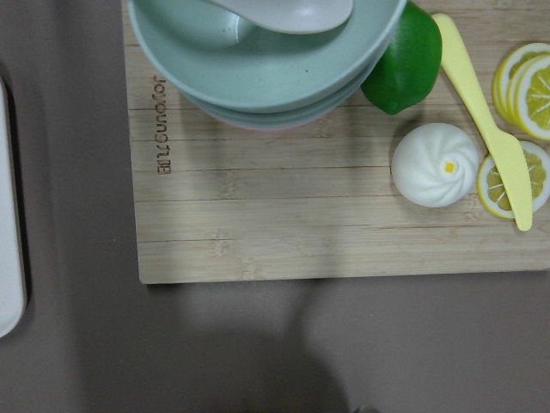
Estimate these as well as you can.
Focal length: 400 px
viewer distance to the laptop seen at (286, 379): Can't see any laptop
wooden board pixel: (302, 224)
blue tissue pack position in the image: Not in view
